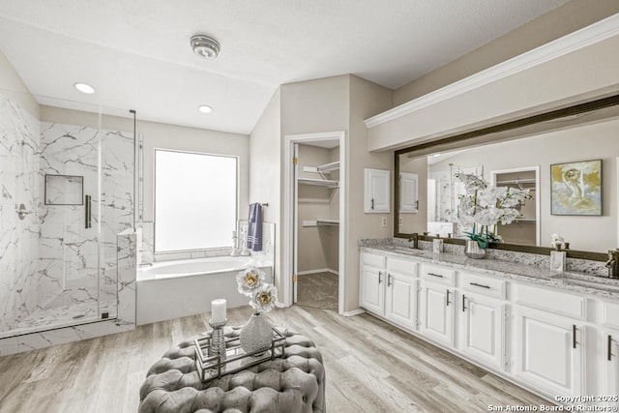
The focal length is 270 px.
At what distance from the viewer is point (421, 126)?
2.66m

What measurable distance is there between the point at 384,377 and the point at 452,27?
2950 mm

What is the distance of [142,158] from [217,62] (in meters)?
1.95

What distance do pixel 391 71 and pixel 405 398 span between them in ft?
10.3

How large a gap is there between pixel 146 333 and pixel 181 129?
2910 mm

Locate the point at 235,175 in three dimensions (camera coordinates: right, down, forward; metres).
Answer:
(-1.29, -0.54, 4.62)

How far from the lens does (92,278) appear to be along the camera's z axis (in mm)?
3076

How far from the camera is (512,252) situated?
2.31 metres

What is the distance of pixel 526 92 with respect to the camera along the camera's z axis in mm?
1918

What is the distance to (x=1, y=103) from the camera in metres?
2.48

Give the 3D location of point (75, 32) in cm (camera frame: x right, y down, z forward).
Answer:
(-211, -157, 239)

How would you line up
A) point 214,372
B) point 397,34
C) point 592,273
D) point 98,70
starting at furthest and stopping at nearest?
1. point 98,70
2. point 397,34
3. point 592,273
4. point 214,372

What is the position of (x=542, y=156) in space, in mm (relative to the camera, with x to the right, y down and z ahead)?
(1898, -410, 2164)

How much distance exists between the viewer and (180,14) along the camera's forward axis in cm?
216

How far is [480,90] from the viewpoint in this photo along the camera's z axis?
2.19m

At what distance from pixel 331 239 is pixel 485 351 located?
134 inches

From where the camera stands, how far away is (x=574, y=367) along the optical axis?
1600mm

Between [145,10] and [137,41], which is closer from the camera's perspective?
[145,10]

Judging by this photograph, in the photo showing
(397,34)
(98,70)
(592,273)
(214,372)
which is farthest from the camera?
(98,70)

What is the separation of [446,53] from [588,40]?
1266 millimetres

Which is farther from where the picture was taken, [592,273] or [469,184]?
[469,184]

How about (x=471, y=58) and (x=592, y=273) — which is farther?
(x=471, y=58)

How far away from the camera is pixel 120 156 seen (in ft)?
10.7
